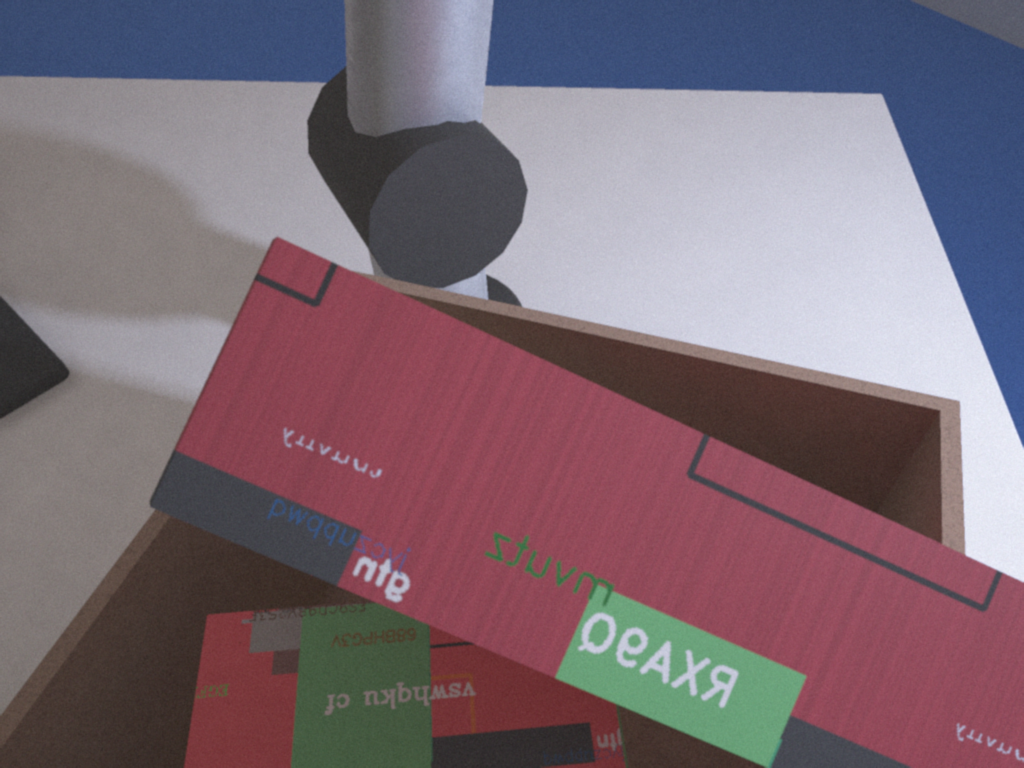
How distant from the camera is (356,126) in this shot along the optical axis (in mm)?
419

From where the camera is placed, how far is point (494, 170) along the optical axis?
42.4 centimetres

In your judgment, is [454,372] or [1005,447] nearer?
[454,372]

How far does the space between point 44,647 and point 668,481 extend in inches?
17.55

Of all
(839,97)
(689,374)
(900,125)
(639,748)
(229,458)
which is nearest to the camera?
(229,458)

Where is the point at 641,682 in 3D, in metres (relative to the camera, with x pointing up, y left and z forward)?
(-0.059, -0.025, 0.148)

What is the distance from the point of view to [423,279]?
1.486ft

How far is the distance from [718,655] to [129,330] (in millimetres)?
594

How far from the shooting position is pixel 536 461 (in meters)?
0.146

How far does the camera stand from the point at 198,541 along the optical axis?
322 mm

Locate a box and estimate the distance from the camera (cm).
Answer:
[590, 535], 14.7 cm

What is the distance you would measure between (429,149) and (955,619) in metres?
0.323

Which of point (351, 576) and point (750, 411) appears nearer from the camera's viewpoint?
point (351, 576)

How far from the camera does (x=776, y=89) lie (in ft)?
8.344

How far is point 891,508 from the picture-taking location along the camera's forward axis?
0.358 m

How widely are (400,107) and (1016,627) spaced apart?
35.0 cm

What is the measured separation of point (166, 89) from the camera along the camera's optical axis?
0.880 metres

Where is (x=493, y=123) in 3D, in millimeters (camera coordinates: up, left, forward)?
(277, 20, 803)
